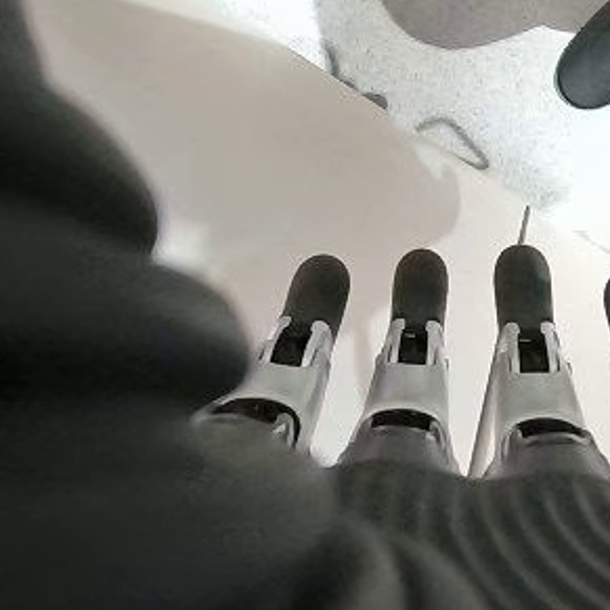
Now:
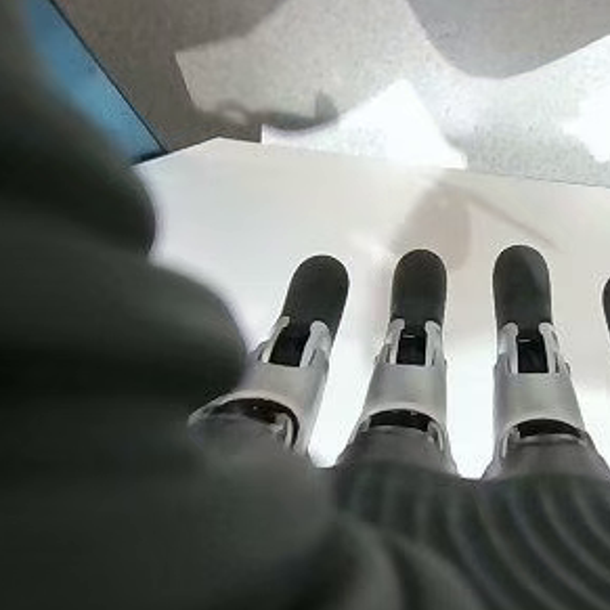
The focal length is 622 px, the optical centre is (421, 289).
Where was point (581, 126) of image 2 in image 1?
[468, 100]
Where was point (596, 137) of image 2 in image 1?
[477, 116]
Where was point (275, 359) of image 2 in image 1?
on the gripper
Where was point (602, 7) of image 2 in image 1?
out of view
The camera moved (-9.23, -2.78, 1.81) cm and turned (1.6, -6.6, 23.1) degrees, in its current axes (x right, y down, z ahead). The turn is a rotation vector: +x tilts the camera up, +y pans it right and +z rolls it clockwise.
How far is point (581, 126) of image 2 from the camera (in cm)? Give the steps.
In image 1: (468, 100)
Lens distortion: small
Corrected for the turn = (468, 100) rotated by (-1.6, 6.6, -23.1) degrees = (463, 99)
Disparity in x = 463 - 581 = -118 px
Pixels from centre = 463 - 421 = 42 px
Depth = (focal length * move right - pixels from centre * move ahead) / disparity = (622 * (-9.23) - 42 * 1.81) / (-118) = (-5741.06 - 76.02) / (-118) = -5817.08 / (-118) = 49.3 cm
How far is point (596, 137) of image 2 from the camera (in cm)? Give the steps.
In image 1: (477, 116)
Lens distortion: small
Corrected for the turn = (477, 116) rotated by (-1.6, 6.6, -23.1) degrees = (478, 110)
Disparity in x = 478 - 596 = -118 px
Pixels from centre = 478 - 421 = 57 px
Depth = (focal length * move right - pixels from centre * move ahead) / disparity = (622 * (-9.23) - 57 * 1.81) / (-118) = (-5741.06 - 103.17) / (-118) = -5844.23 / (-118) = 49.5 cm
